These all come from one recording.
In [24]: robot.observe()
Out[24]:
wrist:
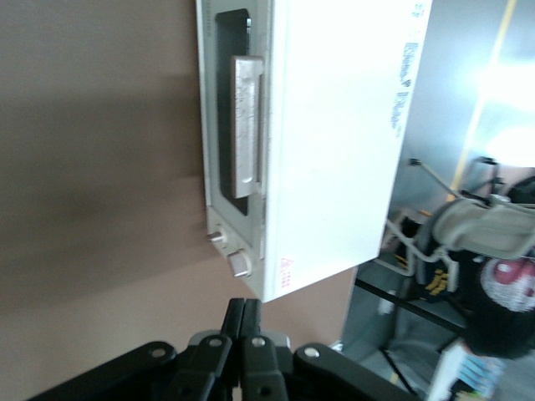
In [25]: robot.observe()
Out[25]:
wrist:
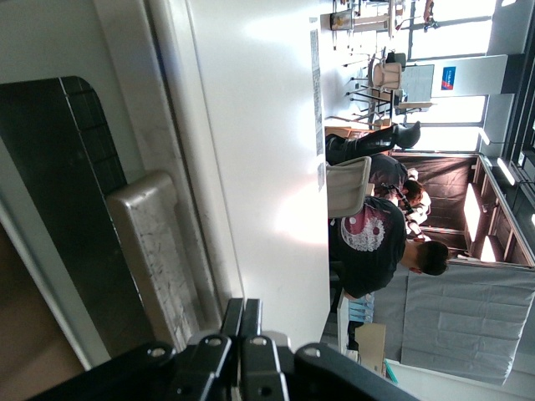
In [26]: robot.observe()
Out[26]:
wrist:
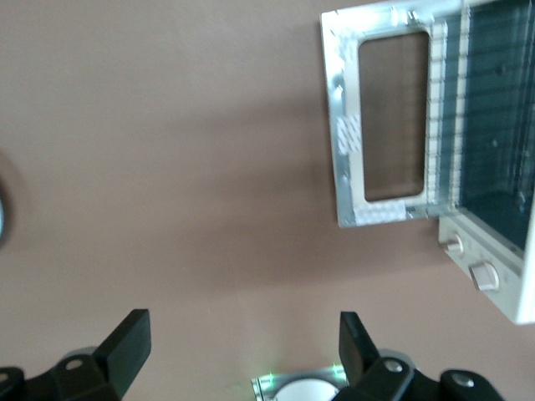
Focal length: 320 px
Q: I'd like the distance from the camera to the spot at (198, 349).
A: 0.626 m
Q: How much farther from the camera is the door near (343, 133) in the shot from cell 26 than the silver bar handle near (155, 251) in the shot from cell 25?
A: 0.304 m
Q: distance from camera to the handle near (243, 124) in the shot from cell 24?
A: 0.301 m
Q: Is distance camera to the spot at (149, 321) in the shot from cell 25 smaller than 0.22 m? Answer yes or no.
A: Yes
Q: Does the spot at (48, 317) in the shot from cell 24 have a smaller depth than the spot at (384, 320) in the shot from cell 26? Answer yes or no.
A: Yes
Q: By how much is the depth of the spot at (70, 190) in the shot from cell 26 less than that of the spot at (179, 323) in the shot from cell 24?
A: 0.109 m
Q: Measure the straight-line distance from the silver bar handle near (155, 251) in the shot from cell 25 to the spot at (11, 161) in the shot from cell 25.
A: 0.157 m
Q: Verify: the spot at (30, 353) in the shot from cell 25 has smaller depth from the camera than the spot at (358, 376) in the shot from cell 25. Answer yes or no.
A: No
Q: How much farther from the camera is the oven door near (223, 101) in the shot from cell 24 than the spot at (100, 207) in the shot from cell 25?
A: 0.100 m
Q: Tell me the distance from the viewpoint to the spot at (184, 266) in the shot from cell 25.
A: 0.153 m
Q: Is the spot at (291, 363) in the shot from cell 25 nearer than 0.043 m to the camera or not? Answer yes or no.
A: No
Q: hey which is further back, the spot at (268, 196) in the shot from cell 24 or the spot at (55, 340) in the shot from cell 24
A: The spot at (55, 340) in the shot from cell 24
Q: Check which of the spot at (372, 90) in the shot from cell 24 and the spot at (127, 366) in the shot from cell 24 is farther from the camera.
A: The spot at (372, 90) in the shot from cell 24
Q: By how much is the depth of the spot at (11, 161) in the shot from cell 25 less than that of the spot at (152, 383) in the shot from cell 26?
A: 0.445 m
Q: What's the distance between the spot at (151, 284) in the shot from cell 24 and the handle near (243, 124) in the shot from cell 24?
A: 0.360 m
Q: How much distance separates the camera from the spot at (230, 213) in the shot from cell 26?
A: 0.516 m
